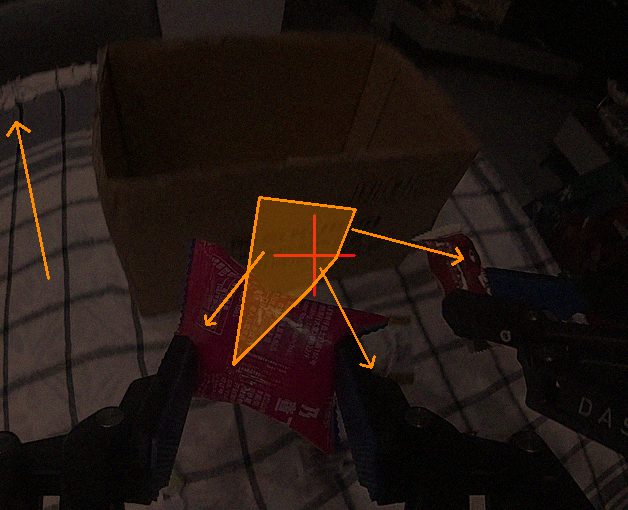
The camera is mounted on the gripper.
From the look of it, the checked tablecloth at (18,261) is 10.6 inches from the camera.
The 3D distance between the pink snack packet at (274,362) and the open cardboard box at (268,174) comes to 4.0 inches.
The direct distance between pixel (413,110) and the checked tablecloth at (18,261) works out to 14.5 inches.
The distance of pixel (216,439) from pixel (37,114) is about 17.5 inches.
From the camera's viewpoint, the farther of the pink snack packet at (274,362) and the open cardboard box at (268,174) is the open cardboard box.
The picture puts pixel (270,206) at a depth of 8.1 inches.
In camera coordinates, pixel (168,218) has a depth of 7.2 inches.
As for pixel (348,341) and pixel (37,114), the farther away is pixel (37,114).
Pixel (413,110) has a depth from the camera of 11.4 inches.
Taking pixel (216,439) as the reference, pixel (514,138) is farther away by 69.8 inches.
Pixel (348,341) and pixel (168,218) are 4.6 inches apart.
